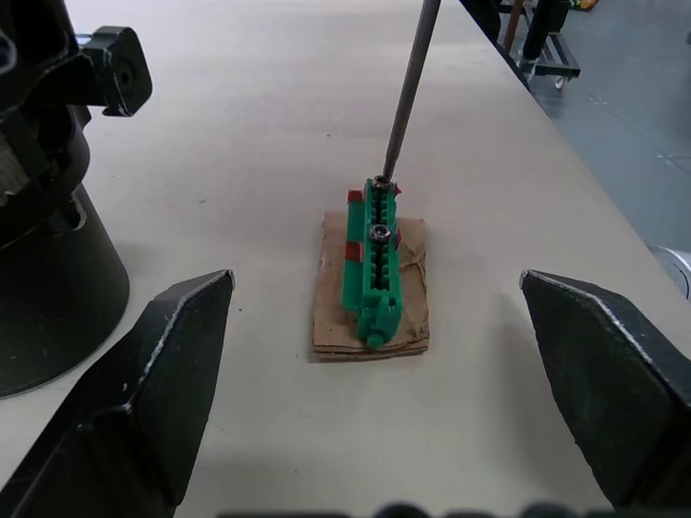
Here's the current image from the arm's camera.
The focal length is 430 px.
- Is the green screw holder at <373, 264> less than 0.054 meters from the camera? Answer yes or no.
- no
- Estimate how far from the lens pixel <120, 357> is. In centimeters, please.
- 6.5 centimeters
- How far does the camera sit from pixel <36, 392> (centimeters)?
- 9.3 centimeters
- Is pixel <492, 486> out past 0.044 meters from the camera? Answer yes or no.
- yes
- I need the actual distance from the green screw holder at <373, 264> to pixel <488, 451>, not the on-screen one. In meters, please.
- 0.046 meters
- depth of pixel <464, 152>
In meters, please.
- 0.162 meters
